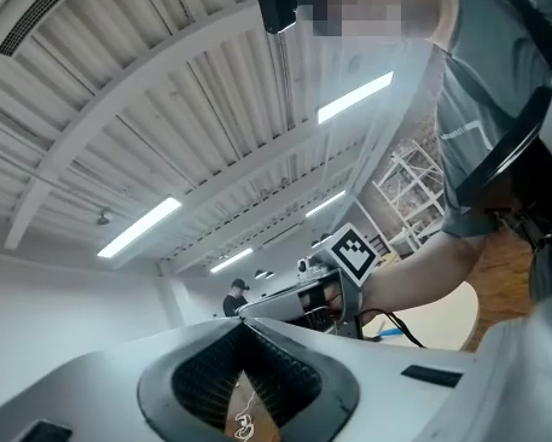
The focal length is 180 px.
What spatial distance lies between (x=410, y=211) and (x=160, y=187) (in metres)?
4.136

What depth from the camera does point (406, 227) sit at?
3388mm

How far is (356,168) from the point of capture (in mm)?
3696

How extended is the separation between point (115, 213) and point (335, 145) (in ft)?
11.691

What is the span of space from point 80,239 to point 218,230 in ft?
8.024

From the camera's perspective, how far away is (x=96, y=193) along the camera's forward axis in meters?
1.331

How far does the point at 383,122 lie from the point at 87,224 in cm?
475.0

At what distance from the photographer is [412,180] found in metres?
2.947

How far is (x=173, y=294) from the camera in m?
3.157

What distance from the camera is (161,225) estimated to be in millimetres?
2185

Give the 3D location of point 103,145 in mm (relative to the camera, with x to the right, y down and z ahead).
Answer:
(-1436, -661, 1059)

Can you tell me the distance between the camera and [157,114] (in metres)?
1.186

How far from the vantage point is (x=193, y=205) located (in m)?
2.201

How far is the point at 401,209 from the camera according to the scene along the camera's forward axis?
329.5cm

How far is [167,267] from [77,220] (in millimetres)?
2277

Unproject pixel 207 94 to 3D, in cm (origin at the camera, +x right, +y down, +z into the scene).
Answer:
(-56.2, -110.9, 131.7)

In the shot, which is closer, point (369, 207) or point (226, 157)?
point (226, 157)

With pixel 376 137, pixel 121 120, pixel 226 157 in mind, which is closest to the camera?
pixel 121 120

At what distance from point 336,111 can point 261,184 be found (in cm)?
174.5

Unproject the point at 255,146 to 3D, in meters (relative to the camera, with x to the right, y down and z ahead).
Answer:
(-0.244, -0.952, 2.218)

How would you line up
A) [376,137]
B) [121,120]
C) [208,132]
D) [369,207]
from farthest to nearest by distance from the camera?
[369,207], [376,137], [208,132], [121,120]

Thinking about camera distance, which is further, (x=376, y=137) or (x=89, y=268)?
(x=376, y=137)

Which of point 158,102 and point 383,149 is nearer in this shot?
point 158,102
